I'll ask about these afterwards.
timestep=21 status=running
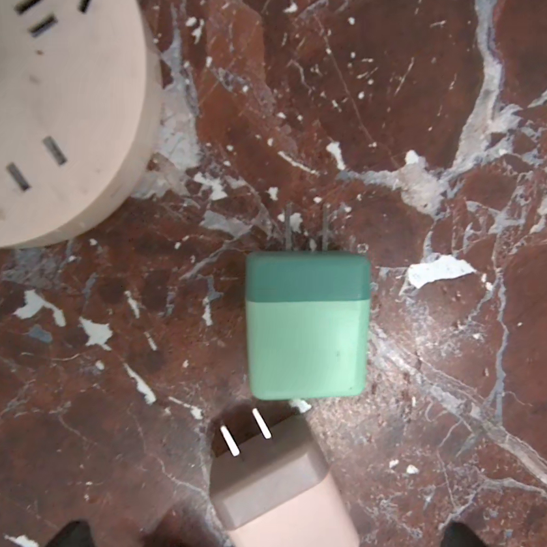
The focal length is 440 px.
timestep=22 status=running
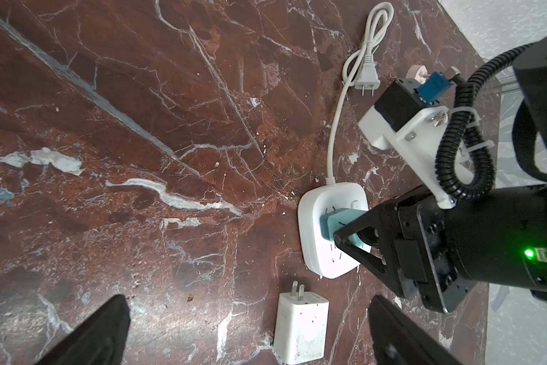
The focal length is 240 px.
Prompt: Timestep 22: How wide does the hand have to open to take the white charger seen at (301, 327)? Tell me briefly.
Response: Maybe 5.8 centimeters.

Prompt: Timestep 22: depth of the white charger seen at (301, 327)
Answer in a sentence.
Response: It's 25.2 centimeters away.

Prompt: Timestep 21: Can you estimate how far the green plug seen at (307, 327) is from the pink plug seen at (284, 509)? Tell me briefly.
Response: Close to 6.0 centimeters.

